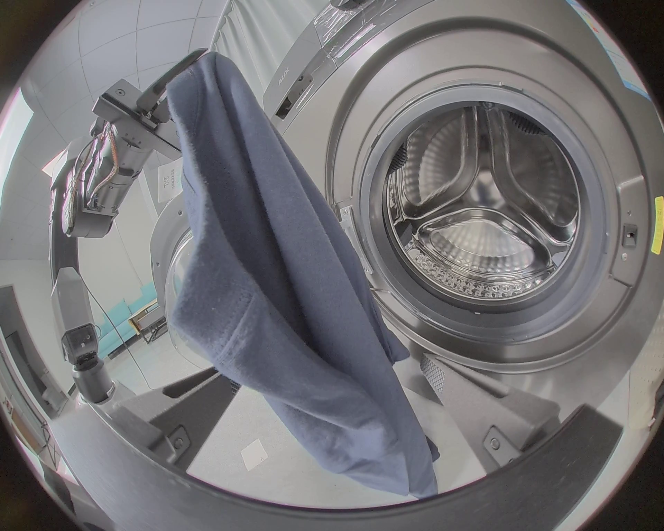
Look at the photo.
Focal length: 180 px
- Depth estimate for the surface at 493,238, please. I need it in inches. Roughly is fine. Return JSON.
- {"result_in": 14}
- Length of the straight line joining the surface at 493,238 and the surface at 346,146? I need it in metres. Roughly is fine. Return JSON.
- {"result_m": 0.42}
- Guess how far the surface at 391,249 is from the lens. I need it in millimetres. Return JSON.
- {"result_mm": 322}
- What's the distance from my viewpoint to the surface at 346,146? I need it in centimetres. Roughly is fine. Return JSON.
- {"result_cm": 24}
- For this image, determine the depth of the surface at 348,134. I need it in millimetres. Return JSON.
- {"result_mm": 225}
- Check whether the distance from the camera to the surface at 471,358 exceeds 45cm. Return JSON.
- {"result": false}
